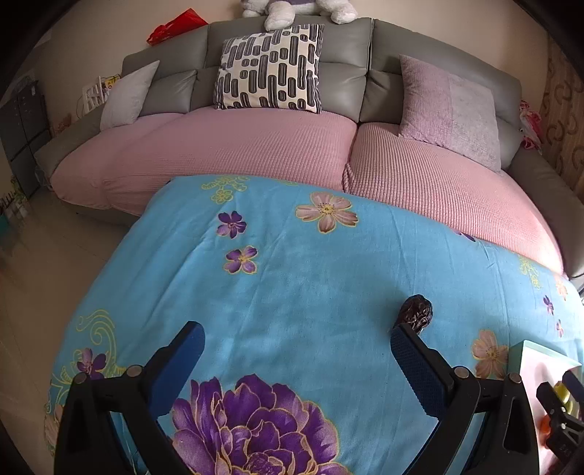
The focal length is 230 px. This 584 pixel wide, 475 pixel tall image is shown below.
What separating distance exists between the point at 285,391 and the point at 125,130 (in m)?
1.158

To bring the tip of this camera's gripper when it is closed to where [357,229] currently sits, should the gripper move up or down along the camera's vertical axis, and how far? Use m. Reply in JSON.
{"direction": "up", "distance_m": 0.074}

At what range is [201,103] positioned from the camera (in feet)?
2.606

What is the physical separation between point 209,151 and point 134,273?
346 mm

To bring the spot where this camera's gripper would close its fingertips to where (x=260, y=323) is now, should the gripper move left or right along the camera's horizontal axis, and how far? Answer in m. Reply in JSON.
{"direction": "left", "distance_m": 0.035}

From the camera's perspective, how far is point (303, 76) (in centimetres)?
56.4

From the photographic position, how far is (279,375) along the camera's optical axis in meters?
0.187

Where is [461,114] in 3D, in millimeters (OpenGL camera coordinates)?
(527, 455, -456)

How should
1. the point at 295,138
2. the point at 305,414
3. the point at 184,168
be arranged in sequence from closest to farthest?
1. the point at 305,414
2. the point at 184,168
3. the point at 295,138

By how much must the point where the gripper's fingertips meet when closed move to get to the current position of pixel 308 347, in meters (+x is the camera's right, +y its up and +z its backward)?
(0.012, -0.052, -0.075)

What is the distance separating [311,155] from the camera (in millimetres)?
449

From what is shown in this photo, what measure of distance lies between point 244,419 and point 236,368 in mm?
50

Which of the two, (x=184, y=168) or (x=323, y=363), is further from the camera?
(x=184, y=168)

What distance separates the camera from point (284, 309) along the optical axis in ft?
0.749

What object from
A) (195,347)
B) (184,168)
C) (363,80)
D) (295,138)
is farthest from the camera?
(363,80)

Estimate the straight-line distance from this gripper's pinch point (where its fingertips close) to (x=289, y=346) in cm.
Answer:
9.1

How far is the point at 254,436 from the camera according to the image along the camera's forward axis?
14.8 cm

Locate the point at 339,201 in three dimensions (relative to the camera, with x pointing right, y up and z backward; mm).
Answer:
(67, 86, -331)

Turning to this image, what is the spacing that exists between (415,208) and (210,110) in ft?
2.491

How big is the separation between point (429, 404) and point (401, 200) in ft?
1.282

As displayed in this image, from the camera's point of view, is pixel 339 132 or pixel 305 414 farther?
pixel 339 132

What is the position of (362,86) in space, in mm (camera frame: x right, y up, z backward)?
(263, 674, -662)

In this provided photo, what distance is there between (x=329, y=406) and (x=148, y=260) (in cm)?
27.2

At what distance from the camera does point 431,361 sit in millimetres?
71

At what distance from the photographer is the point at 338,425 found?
157 mm

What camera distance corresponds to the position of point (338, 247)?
28.2 centimetres

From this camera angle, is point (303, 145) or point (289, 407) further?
point (303, 145)
